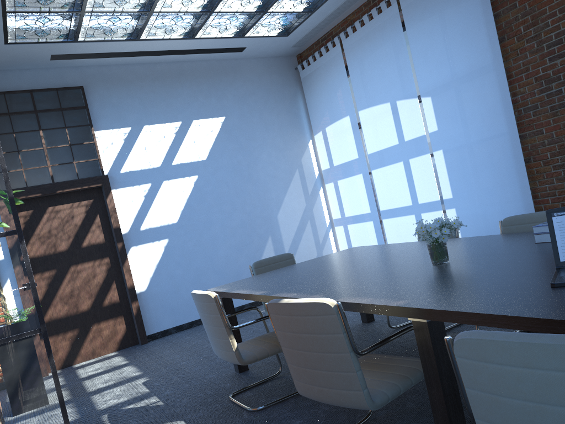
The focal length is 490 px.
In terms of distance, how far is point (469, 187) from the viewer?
590 centimetres

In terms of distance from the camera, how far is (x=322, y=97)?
8.05 meters

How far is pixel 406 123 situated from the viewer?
6.56 meters

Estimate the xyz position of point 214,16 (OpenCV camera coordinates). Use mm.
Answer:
(-867, -2761, 6275)

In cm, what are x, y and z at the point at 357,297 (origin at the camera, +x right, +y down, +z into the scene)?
(41, 36, 265)

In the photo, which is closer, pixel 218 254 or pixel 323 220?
pixel 218 254

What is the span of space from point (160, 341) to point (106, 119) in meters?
3.24

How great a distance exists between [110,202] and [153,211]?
631mm

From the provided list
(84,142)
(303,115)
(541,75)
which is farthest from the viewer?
(303,115)

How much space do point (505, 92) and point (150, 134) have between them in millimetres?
4788

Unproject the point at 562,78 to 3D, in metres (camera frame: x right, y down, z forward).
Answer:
(2.74, -1.49, 4.78)

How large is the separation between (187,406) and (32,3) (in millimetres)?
4271

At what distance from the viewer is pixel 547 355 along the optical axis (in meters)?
1.13

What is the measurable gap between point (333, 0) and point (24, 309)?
5350mm

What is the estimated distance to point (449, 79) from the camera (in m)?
5.82

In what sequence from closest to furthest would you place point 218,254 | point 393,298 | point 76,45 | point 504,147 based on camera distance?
point 393,298 → point 504,147 → point 76,45 → point 218,254

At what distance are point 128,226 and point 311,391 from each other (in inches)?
203

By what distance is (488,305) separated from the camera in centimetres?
191

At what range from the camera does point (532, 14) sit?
4.89 m

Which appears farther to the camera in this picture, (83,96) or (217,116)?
(217,116)

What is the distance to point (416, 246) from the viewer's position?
13.9 feet

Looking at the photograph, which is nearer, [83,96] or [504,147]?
[504,147]

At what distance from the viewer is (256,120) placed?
8.10m
